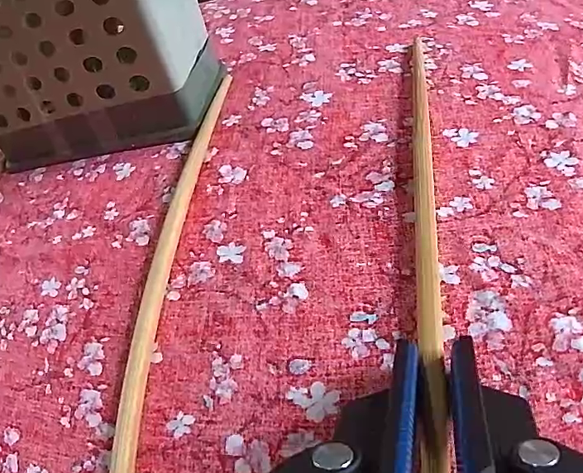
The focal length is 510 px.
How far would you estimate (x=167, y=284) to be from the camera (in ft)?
0.562

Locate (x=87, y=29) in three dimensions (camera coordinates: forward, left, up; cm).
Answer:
(18.6, 8.8, 8.1)

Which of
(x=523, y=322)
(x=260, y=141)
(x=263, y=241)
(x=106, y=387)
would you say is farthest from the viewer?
(x=260, y=141)

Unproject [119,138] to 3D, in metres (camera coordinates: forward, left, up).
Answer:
(0.231, 0.083, 0.045)

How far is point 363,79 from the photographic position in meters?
0.221

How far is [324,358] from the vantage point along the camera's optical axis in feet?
0.455

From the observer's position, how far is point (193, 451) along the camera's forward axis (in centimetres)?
13.1

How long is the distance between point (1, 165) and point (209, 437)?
0.216 m

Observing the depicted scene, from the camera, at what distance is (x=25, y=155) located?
24.9cm

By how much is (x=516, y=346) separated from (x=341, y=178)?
8.7 cm

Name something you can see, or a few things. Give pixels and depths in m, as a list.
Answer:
- loose chopsticks (150, 304): 0.162 m
- holder (55, 24): 0.184 m

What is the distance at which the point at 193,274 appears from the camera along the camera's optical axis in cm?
17.1

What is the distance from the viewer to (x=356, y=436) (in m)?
0.089

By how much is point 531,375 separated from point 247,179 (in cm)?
12.4

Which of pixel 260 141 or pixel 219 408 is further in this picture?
pixel 260 141

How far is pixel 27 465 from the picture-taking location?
14.0 centimetres

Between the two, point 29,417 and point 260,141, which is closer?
point 29,417

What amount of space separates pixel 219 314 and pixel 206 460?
0.046m
